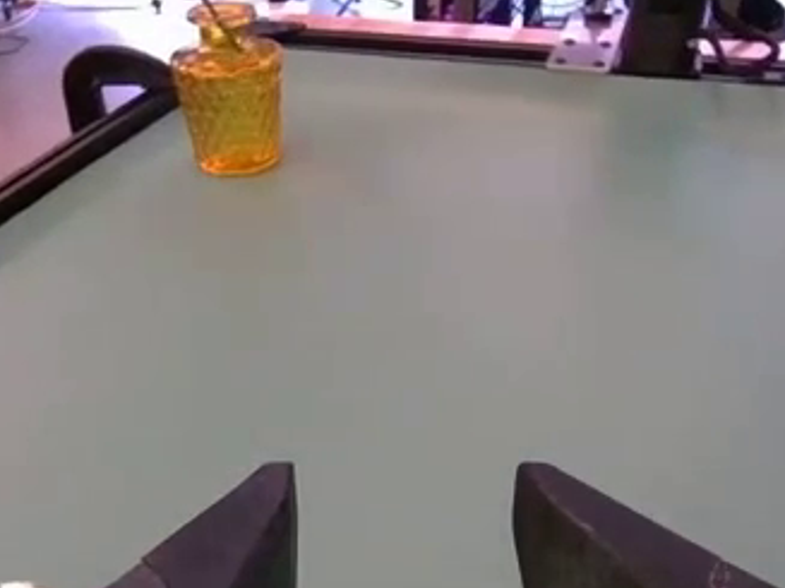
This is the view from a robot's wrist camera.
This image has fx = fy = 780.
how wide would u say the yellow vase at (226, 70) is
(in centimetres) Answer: 6.4cm.
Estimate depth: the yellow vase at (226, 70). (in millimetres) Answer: 485mm.
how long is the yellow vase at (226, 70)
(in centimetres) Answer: 10.6cm.
